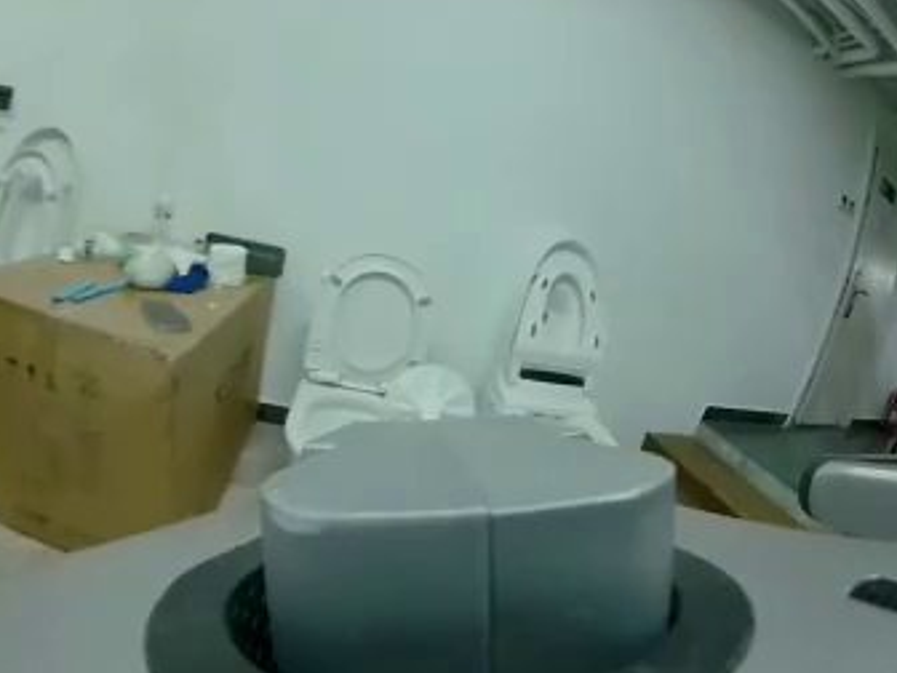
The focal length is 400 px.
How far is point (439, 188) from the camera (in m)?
1.432
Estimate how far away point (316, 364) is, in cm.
116.8
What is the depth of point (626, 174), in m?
1.529
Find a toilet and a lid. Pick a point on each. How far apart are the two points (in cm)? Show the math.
Toilet: at (369, 372), depth ≈ 119.6 cm
Lid: at (369, 319), depth ≈ 119.3 cm
Difference in the image plane ≈ 16.4 cm
Depth difference = 119.6 − 119.3 = 0.3 cm
Distance = √(difference in the image plane² + depth difference²) = √(16.4² + 0.3²) = 16.4 cm
